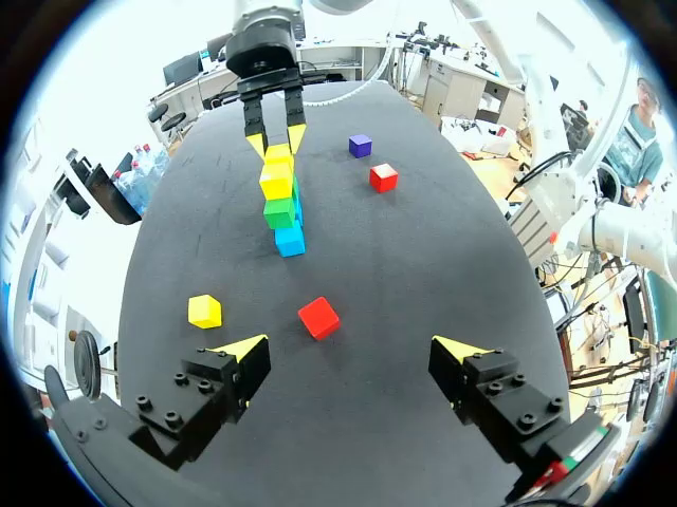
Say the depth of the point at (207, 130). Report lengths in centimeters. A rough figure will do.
Somewhere near 47 centimeters.
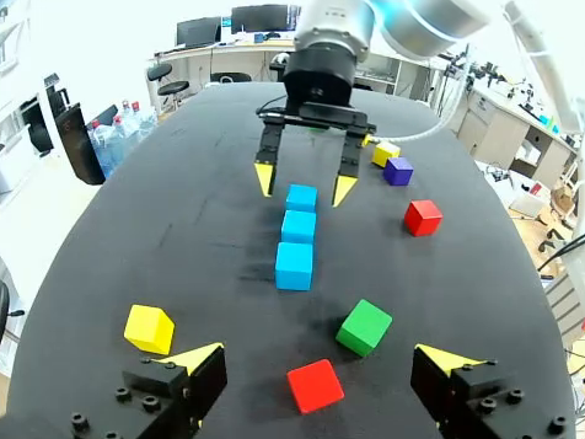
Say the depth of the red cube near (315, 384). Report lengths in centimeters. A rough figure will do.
Somewhere near 14 centimeters.
